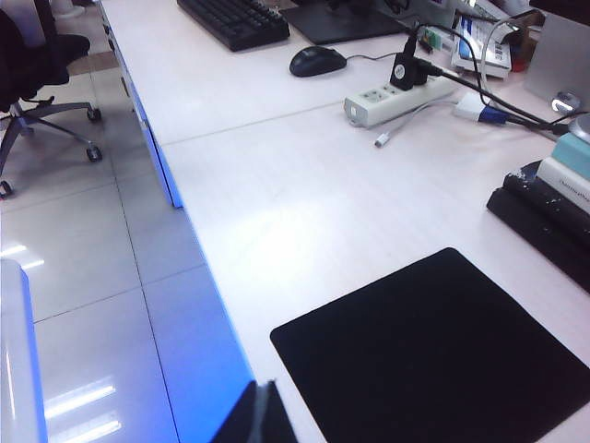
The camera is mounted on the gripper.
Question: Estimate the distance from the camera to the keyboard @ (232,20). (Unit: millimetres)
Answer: Approximately 902 mm.

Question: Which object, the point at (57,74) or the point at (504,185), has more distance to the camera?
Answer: The point at (57,74) is further.

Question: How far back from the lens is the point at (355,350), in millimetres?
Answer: I'd say 366 mm.

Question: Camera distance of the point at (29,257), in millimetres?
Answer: Estimated at 1506 mm.

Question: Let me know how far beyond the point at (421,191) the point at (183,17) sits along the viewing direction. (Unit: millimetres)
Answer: The point at (183,17) is 504 mm farther back.

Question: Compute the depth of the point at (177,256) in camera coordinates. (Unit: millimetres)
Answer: I'd estimate 1496 mm.

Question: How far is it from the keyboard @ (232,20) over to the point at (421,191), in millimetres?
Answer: That's roughly 619 mm.

